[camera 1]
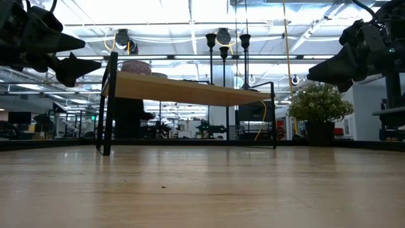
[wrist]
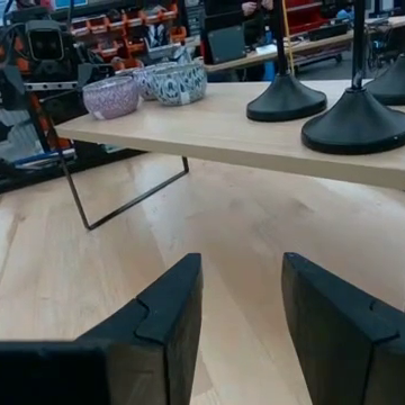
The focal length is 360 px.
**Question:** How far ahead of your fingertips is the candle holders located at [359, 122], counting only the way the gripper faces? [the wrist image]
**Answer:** around 122 millimetres

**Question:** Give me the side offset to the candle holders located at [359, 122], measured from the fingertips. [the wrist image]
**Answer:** 81 millimetres right

